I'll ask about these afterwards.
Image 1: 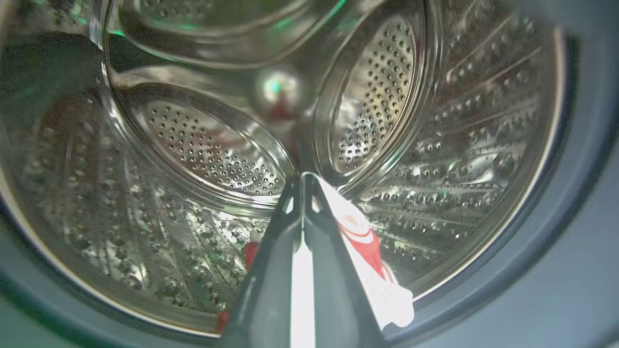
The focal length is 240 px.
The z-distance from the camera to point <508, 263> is 18 centimeters.
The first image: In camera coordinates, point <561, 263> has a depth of 15 centimeters.
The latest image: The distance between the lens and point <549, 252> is 15 centimeters.
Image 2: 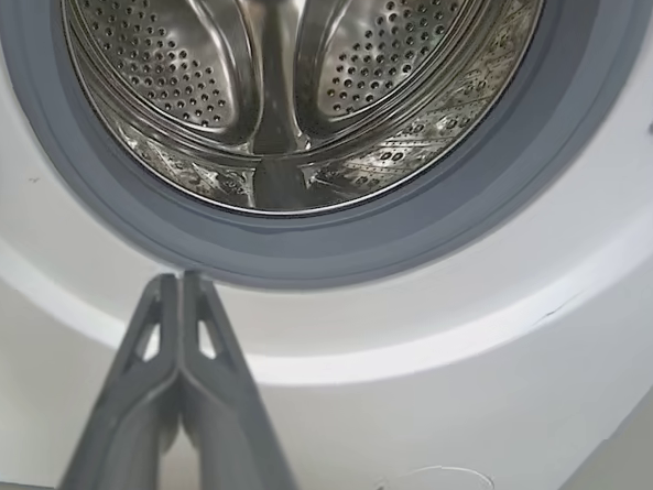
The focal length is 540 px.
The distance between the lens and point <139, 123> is 69 centimeters.
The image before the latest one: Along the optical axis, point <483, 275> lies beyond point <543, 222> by 4 centimeters.
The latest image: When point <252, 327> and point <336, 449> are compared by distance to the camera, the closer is point <252, 327>.
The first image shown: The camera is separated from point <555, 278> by 15 centimeters.
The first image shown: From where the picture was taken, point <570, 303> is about 13 centimeters away.
